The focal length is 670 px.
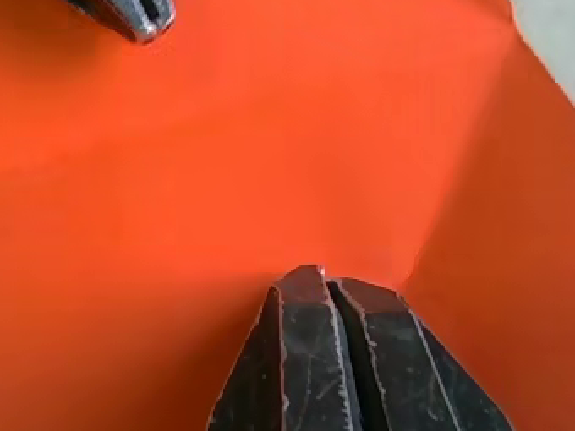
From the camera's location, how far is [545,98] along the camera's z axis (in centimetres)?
12.1

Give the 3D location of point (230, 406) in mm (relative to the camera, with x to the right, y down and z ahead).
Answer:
(-6, 20, 68)

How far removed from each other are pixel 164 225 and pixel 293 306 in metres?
0.034

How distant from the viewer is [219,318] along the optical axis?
9.9cm

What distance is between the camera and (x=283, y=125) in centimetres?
11.5

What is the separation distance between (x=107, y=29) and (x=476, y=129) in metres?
0.066

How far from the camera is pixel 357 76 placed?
0.121 m

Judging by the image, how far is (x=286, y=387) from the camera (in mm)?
66

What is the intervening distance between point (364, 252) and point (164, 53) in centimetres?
4.8

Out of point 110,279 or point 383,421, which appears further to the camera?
point 110,279

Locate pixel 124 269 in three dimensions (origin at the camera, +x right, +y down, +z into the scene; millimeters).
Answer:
(-25, 8, 103)

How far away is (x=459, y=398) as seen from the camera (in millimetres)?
67

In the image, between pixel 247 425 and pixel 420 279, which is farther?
pixel 420 279

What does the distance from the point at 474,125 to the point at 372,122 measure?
0.060ft

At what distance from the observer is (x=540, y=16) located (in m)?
0.128

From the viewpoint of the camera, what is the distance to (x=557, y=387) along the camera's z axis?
94mm

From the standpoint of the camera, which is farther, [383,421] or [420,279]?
[420,279]

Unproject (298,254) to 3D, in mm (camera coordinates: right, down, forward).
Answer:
(2, 6, 107)

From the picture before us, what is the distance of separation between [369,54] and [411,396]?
74 mm

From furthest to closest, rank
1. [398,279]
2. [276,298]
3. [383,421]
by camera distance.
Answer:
[398,279]
[276,298]
[383,421]

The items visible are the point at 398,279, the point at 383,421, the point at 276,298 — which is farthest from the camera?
the point at 398,279

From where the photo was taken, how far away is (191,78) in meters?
0.113

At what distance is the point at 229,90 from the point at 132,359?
4.8cm
